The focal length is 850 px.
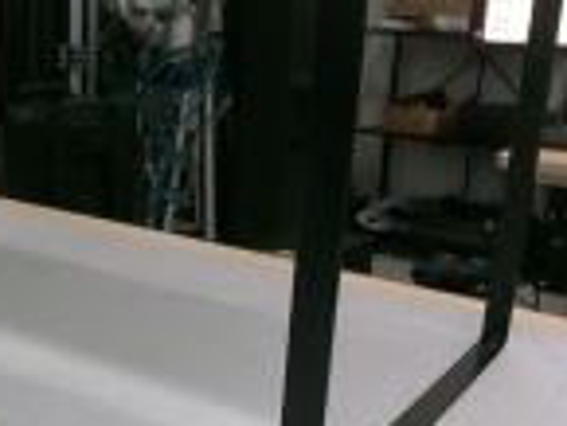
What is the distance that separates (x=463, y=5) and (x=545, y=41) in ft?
9.268

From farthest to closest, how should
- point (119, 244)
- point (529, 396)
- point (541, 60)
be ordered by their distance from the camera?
point (119, 244), point (541, 60), point (529, 396)

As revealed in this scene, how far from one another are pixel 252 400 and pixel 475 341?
128mm

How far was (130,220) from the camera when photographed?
92.21 inches

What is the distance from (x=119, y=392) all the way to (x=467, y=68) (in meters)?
3.180

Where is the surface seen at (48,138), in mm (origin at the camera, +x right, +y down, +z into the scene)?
(-573, -180, 2046)

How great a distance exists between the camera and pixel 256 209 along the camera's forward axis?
104.57 inches

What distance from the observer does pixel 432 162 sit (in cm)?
348.4

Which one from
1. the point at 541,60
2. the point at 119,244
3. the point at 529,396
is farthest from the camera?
the point at 119,244

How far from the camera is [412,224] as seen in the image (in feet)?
10.373

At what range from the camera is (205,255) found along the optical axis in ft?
1.673

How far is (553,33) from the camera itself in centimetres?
36.5

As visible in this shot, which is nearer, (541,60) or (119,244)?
(541,60)

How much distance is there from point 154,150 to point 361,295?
2.069m

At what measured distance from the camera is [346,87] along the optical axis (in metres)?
0.194

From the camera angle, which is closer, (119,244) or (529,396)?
(529,396)

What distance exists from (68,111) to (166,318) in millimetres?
1824

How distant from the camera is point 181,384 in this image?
12.74 inches

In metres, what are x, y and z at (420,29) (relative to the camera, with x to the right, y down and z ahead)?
(0.476, -0.646, 3.129)

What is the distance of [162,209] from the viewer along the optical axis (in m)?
2.512

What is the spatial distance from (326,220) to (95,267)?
11.58 inches

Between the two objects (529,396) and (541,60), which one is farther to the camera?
(541,60)

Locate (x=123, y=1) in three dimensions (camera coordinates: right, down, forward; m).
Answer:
(-0.534, -0.692, 2.826)
